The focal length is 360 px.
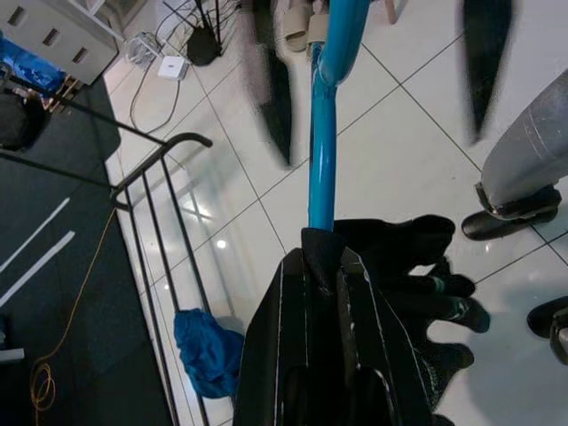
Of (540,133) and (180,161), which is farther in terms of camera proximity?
(180,161)

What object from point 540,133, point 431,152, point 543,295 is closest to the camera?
point 540,133

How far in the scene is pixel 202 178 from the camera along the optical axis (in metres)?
1.293

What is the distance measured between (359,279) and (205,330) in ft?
3.228

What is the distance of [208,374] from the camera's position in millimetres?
971

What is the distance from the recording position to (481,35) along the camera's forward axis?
0.118 meters

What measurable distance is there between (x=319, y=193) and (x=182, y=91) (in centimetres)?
150.2

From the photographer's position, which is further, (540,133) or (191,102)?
(191,102)

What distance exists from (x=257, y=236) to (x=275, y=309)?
40.84 inches

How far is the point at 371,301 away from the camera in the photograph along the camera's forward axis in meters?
0.077

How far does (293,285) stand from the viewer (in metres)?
0.084

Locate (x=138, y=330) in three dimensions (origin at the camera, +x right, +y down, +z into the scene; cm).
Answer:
(-53.0, 42.9, 127.7)

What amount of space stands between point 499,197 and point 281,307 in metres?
0.543

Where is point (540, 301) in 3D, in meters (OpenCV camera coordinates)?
(0.519, 0.186, 0.731)

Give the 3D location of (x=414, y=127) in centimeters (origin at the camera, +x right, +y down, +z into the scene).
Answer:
(34.0, -22.4, 96.0)

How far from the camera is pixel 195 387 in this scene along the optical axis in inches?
38.82

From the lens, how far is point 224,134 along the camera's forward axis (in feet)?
4.225

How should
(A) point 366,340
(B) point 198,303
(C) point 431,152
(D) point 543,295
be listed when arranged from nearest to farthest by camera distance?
(A) point 366,340, (D) point 543,295, (C) point 431,152, (B) point 198,303

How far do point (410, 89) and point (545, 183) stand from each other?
0.617 meters

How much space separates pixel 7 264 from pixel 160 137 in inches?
45.95

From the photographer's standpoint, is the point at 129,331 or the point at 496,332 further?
the point at 129,331

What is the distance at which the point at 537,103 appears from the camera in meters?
0.384

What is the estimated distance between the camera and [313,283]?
0.087 m
